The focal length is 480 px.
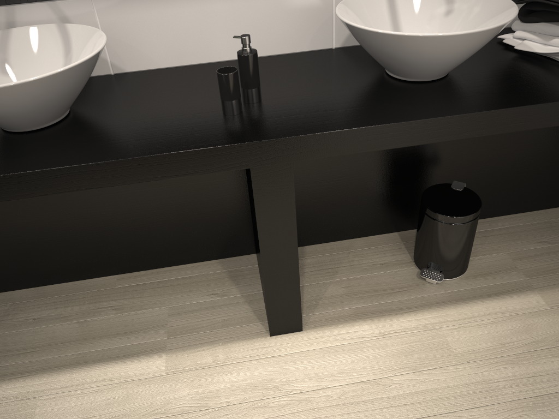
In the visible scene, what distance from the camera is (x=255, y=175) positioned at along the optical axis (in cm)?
141

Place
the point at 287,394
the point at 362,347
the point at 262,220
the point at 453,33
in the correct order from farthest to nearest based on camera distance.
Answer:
1. the point at 362,347
2. the point at 287,394
3. the point at 262,220
4. the point at 453,33

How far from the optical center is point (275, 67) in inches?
70.0

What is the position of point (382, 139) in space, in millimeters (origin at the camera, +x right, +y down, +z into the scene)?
(299, -157, 1400)

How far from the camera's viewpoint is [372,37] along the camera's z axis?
4.68 ft

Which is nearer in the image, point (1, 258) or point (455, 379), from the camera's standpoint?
point (455, 379)

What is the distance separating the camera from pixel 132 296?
6.72ft

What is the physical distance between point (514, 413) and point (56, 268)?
183 cm

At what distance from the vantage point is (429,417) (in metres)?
1.54

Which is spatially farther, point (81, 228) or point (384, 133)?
point (81, 228)

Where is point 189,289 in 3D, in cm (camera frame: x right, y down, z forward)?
(-38, 41, 206)

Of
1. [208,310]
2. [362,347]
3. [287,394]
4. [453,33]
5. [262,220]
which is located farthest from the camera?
[208,310]

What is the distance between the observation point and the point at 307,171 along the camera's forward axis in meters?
2.00

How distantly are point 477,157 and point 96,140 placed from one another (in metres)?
1.55

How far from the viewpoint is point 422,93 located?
1520 millimetres

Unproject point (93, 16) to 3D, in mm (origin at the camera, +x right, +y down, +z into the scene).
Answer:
(-657, -626, 1706)

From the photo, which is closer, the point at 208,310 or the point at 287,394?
the point at 287,394

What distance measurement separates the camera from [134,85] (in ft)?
5.66

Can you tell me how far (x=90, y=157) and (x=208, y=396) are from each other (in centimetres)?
90

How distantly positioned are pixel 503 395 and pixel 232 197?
1210mm

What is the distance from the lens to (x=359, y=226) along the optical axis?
2.22 metres

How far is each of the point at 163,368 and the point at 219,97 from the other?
0.99 m

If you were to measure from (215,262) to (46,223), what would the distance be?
2.35 ft
